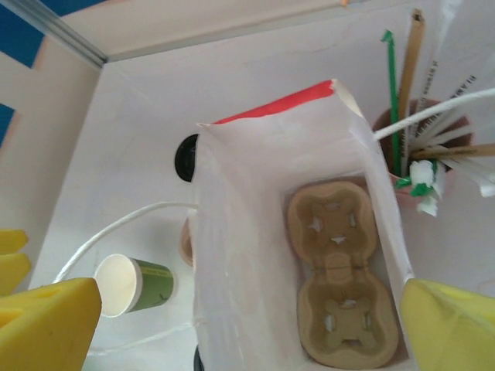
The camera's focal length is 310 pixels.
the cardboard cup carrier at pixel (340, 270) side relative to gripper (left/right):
right
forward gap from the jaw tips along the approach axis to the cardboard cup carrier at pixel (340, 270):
22.0 cm
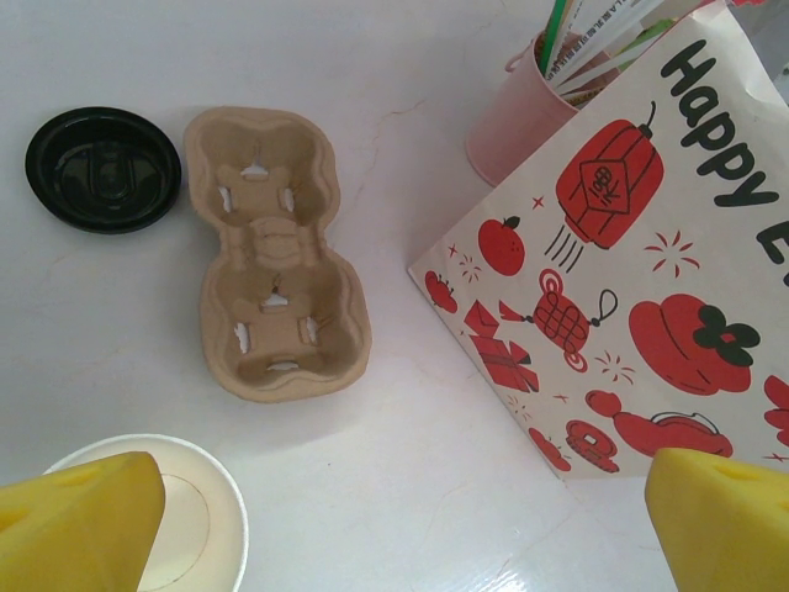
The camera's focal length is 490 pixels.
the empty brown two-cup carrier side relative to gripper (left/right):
left
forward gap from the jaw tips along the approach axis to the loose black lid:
26.8 cm
